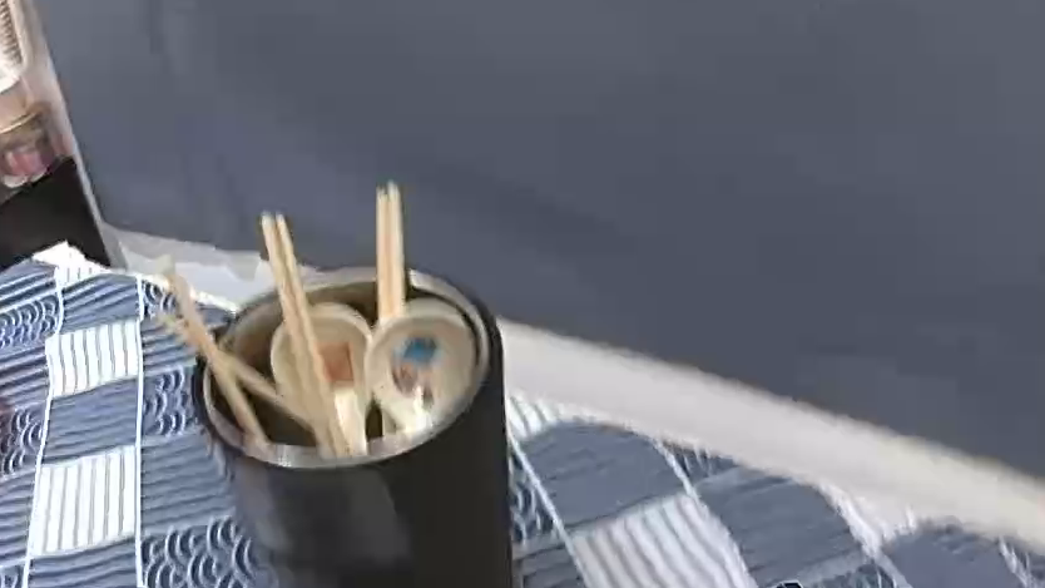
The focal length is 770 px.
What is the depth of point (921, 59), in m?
0.271
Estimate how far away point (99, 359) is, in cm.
52.6
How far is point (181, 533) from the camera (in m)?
0.406
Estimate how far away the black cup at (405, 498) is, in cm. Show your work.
True span ~ 9.1 cm
Opposite edges: (263, 552), (507, 460)
Span in the image = sqrt((507 - 263)**2 + (552 - 460)**2) = 261 px
Depth = focal length * true span / span in the image = 770 * 9.1 / 261 = 26.8 cm
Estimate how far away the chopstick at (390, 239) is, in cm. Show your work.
True span ~ 5.0 cm
Opposite edges: (389, 183), (393, 316)
Span in the image = sqrt((393 - 389)**2 + (316 - 183)**2) = 133 px
Depth = focal length * true span / span in the image = 770 * 5.0 / 133 = 28.9 cm
